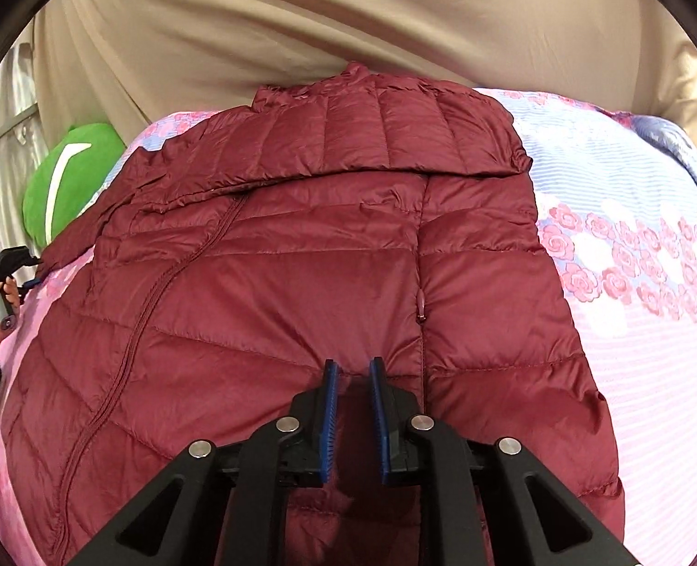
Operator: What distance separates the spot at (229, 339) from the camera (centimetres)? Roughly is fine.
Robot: 13 centimetres, roughly.
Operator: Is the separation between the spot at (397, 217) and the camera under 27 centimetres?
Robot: yes
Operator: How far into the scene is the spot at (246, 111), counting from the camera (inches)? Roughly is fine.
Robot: The depth is 14 inches.
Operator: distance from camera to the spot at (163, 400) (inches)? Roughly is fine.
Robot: 5 inches from the camera.
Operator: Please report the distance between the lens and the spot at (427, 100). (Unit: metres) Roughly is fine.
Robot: Approximately 0.24 metres.
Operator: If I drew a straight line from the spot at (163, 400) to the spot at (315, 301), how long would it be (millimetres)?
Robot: The distance is about 97 millimetres.
